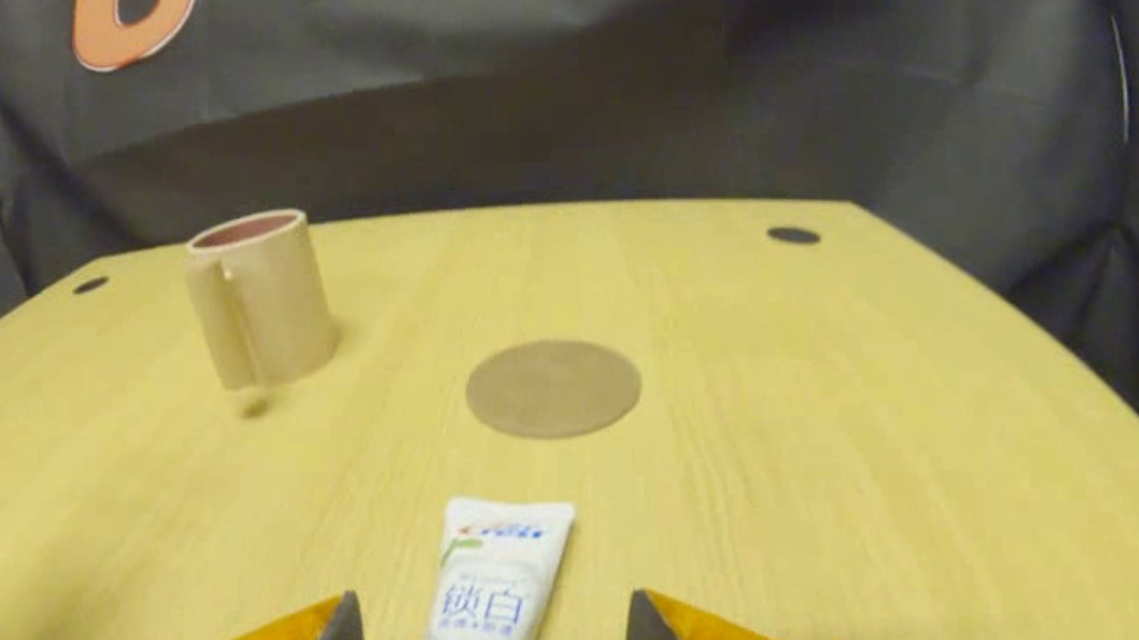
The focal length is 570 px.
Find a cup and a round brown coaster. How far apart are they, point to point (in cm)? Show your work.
Cup: pixel (254, 277), depth ≈ 30.5 cm
Round brown coaster: pixel (552, 386), depth ≈ 30.9 cm
Gap across the image ≈ 18.5 cm
Depth gap = 30.9 - 30.5 = 0.4 cm
Total distance = sqrt(gap across the image^2 + depth gap^2) = sqrt(18.5^2 + 0.4^2) = 18.5 cm
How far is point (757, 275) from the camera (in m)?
0.417
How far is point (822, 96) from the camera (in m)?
0.507
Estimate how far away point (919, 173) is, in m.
0.510
